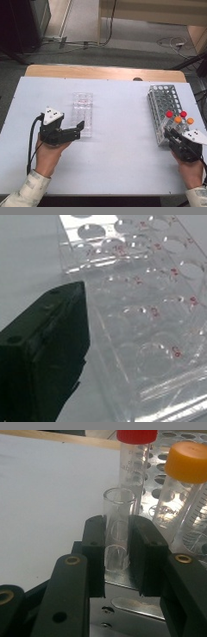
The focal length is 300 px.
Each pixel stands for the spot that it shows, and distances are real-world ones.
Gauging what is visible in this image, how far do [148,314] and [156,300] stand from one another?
1.1 centimetres

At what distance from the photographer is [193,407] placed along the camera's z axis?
0.585ft

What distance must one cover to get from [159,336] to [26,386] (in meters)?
0.091

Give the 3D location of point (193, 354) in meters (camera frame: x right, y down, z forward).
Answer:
(0.044, 0.018, 0.144)

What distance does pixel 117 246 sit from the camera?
0.189 meters

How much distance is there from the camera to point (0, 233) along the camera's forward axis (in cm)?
29.9

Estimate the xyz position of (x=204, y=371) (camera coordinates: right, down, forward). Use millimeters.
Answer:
(48, 25, 138)

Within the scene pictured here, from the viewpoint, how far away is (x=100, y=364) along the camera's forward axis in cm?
21.9

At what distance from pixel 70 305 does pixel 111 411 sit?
0.426ft

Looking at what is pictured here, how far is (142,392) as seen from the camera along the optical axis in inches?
5.10

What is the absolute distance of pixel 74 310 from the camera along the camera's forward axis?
8.8 cm

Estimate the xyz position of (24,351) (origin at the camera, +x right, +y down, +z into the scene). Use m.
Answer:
(-0.015, 0.007, 0.067)

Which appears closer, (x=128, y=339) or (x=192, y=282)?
(x=128, y=339)

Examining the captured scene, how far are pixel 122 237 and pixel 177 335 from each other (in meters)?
0.078

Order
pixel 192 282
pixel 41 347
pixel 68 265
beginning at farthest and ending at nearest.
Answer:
pixel 68 265
pixel 192 282
pixel 41 347

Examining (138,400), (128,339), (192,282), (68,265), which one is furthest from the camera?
(68,265)

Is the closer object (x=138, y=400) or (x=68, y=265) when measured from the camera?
(x=138, y=400)

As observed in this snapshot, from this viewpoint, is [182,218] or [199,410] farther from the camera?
[182,218]

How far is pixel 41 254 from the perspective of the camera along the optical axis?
284mm

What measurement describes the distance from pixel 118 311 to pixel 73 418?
0.260ft

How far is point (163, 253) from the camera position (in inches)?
7.32

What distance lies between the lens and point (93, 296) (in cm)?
16.5

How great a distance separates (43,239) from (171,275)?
16.1 centimetres
